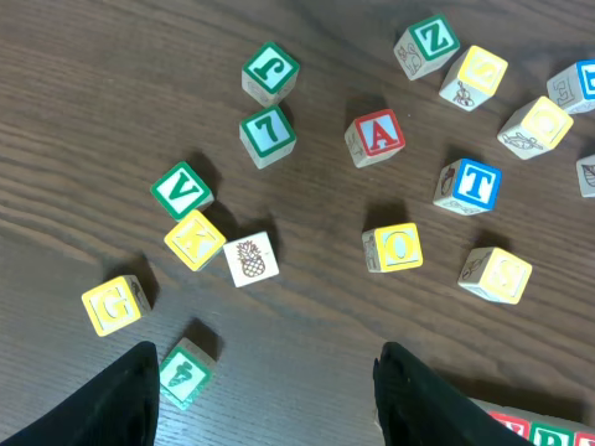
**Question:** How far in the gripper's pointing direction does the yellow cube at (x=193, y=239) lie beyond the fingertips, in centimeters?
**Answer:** Approx. 16.2 centimeters

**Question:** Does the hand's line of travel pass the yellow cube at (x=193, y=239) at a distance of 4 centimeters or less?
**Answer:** No

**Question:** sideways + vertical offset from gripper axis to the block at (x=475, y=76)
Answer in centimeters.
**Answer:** 15.2 centimeters to the right; 4.1 centimeters up

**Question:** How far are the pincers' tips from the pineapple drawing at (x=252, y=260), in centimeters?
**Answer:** Approx. 16.9 centimeters

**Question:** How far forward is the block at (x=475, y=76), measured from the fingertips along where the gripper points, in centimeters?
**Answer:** Approx. 23.4 centimeters

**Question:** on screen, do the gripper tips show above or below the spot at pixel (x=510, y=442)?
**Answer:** Above

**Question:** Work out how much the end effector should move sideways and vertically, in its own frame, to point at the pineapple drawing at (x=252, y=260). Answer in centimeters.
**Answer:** 0.8 centimeters to the left; 6.6 centimeters down

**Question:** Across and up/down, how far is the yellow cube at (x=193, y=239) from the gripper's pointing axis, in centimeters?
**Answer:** 4.6 centimeters to the left; 5.4 centimeters down

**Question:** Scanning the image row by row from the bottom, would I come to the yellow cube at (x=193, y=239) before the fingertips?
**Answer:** No

